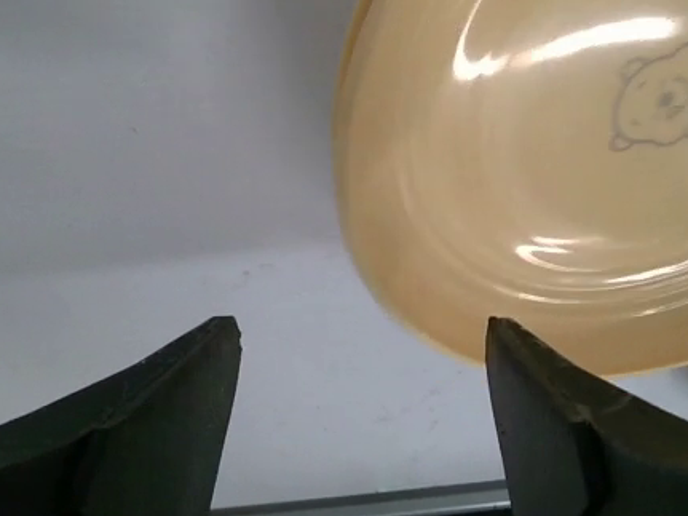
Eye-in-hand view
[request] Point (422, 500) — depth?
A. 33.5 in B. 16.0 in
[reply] B.
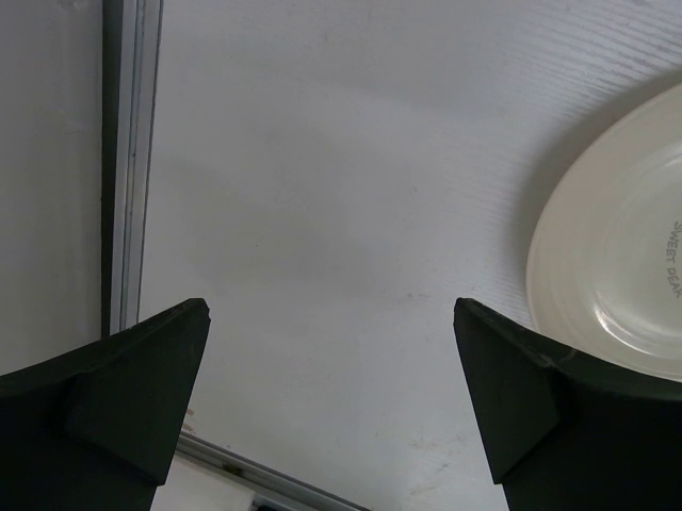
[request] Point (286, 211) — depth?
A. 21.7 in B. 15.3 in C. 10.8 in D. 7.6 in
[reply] C.
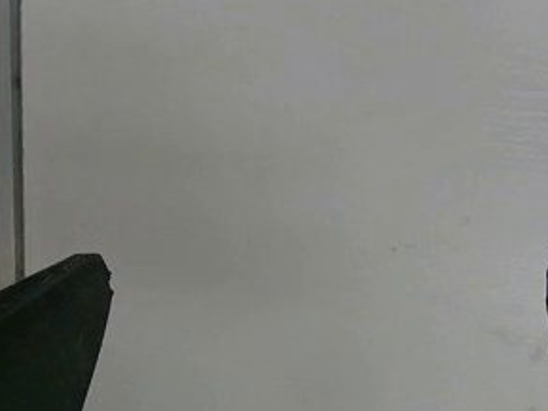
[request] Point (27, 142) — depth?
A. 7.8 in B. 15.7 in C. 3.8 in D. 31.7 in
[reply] B.
